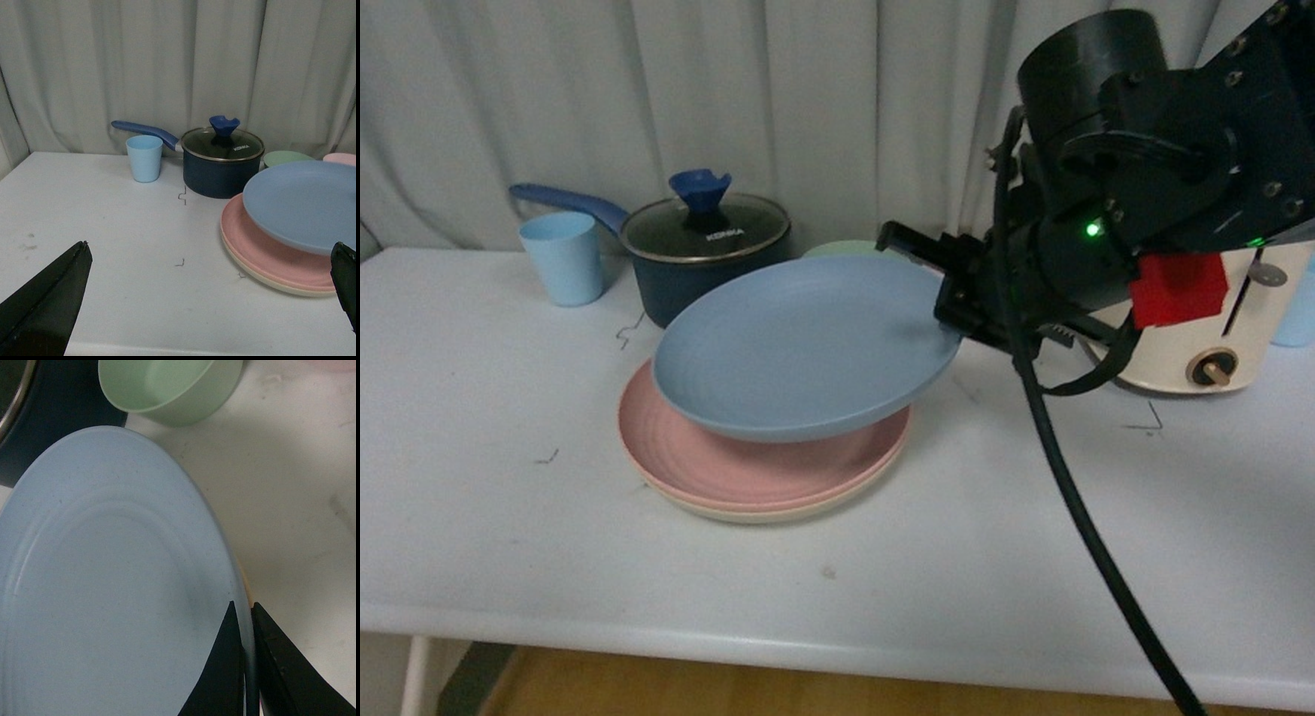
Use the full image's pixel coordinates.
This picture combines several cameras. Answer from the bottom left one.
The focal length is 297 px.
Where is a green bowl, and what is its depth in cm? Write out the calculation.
Position in the image: (167, 388)
Opposite edges: (104, 393), (231, 393)
Span in the image = 231 - 104 = 127 px
Actual span ≈ 9.5 cm
Depth = focal length × actual span / span in the image = 297 × 9.5 / 127 = 22.2 cm
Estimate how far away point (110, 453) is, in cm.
15.0
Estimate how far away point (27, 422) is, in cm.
20.6
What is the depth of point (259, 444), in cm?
20.8
